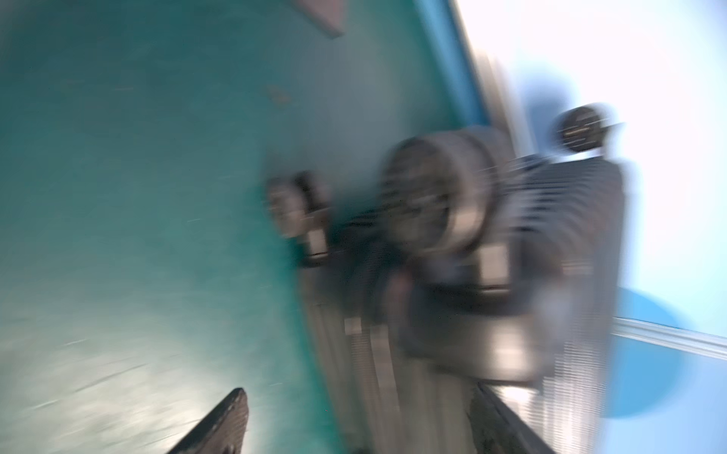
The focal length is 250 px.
far object point (236, 53) vs point (120, 285) = point (236, 53)
farther of point (184, 359) and point (404, 83) = point (404, 83)
direct distance point (429, 373)–point (184, 359) = 193 mm
Euclidean distance point (411, 349) to point (404, 83) = 315 mm
foreground pick, point (411, 349) vs point (177, 98) = point (411, 349)
point (236, 53) to point (177, 98) dist = 61 mm
point (429, 373) depth = 152 mm
